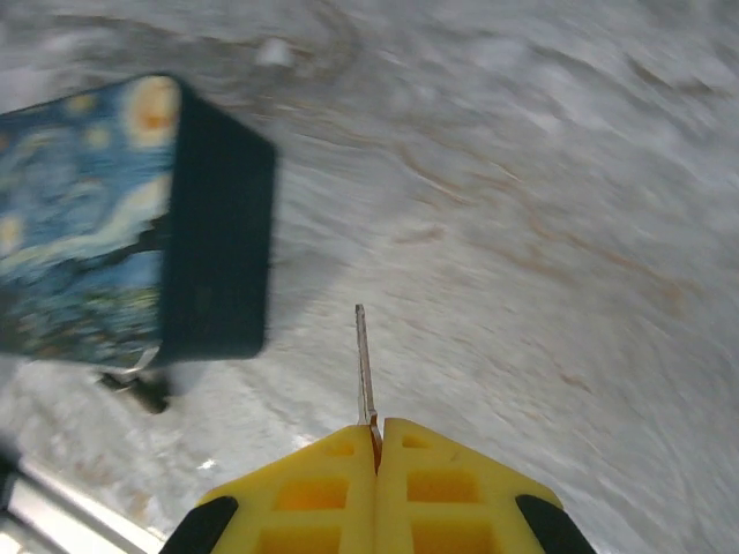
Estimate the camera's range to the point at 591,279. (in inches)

7.1

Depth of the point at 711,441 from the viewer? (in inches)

6.2

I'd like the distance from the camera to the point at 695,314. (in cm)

16.5

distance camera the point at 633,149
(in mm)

180

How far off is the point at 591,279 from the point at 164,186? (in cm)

17.7

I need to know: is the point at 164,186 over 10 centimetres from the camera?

yes

